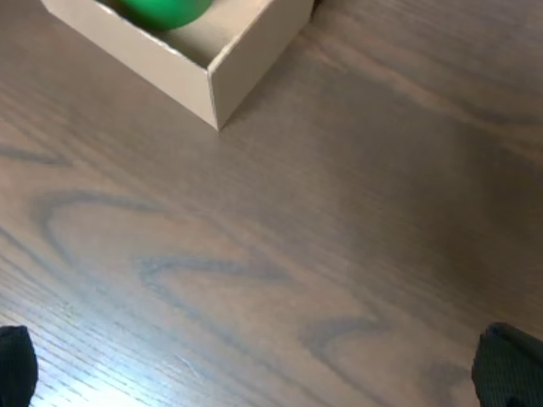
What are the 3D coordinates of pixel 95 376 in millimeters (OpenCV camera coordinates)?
(-130, 127, 337)

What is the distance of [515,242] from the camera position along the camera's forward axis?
1.237ft

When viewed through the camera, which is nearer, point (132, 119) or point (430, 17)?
point (132, 119)

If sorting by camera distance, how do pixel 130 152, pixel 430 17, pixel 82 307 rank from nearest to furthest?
pixel 82 307
pixel 130 152
pixel 430 17

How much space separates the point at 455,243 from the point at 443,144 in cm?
8.2

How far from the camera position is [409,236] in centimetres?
37.3

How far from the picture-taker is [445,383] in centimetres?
35.1

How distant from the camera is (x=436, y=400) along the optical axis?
34.8 cm

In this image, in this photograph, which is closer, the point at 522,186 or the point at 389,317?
the point at 389,317

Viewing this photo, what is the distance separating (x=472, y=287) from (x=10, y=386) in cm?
34.9

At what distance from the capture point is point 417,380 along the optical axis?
35.0cm

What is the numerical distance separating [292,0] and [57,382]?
328mm

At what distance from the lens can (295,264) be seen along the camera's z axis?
0.36 m

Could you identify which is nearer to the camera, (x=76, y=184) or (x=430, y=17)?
(x=76, y=184)

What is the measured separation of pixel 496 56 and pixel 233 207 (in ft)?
0.88

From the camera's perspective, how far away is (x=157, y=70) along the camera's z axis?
346mm

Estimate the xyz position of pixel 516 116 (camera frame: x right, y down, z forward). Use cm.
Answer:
(20.9, -7.5, 40.1)

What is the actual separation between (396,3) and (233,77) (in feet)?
0.62

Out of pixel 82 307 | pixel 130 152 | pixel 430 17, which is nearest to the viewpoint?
pixel 82 307

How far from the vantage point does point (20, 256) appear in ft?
1.16

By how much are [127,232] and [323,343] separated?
0.567 ft

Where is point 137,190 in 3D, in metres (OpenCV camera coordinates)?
(-0.108, -0.010, 0.369)

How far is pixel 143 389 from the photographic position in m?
0.34
